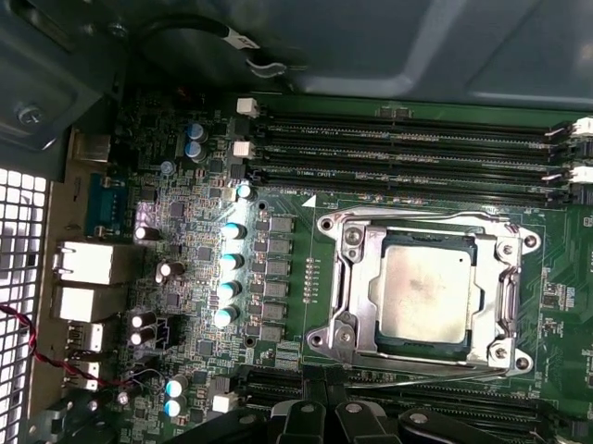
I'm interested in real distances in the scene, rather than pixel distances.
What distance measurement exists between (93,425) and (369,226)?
0.16 m

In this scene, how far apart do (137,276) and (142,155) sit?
0.06 m

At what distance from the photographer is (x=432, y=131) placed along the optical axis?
0.17 metres

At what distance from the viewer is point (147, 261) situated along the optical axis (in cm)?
18.4

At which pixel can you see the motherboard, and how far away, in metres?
[195, 231], 0.183 metres

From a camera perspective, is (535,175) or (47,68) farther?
(535,175)

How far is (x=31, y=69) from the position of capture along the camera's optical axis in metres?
0.11

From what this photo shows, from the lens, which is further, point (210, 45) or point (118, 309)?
point (118, 309)

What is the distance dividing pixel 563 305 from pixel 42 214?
0.761ft

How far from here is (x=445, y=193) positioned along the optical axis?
172 millimetres

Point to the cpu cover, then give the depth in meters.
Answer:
(357, 277), 0.169 meters

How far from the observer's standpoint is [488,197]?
17.0 cm

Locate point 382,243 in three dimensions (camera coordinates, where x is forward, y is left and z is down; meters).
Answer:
(0.168, -0.040, 0.007)

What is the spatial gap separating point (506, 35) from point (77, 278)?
189mm

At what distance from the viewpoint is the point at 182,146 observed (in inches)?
7.30

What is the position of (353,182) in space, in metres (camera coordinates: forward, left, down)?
(0.176, -0.028, -0.021)

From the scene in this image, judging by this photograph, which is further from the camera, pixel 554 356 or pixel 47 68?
pixel 554 356

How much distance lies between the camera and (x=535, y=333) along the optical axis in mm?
167

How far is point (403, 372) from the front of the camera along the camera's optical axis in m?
0.17
